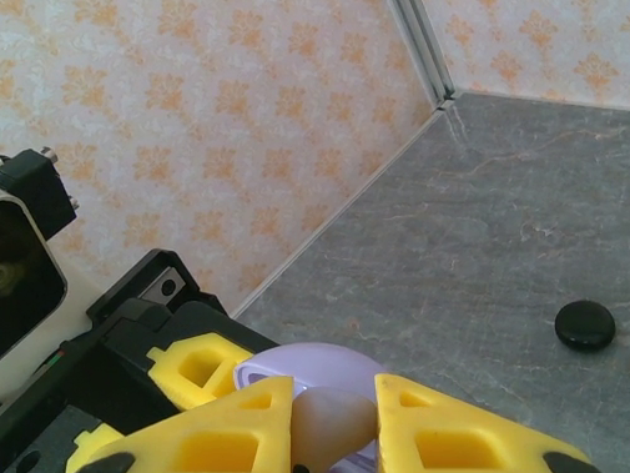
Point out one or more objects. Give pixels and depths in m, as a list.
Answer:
- black disc (585, 325): 0.423 m

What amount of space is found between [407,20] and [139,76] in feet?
1.449

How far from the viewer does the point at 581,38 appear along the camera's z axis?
60.3 cm

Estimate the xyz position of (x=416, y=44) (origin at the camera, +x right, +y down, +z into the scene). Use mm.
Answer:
(174, -331, 817)

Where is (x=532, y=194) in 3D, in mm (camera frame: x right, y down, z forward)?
(266, -52, 582)

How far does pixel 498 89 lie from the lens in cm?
78.3

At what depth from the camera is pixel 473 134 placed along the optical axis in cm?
72.2

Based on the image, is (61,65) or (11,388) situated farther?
(61,65)

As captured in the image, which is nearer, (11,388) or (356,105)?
(11,388)

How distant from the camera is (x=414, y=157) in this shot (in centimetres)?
75.5

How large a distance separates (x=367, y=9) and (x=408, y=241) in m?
0.393

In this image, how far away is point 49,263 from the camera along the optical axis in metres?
0.125

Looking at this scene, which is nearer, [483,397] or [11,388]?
[11,388]

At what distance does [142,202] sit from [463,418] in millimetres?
658

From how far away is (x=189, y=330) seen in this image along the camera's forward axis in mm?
148

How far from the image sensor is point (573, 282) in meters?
0.477

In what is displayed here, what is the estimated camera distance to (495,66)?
75.3cm

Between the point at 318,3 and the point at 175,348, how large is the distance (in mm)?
688
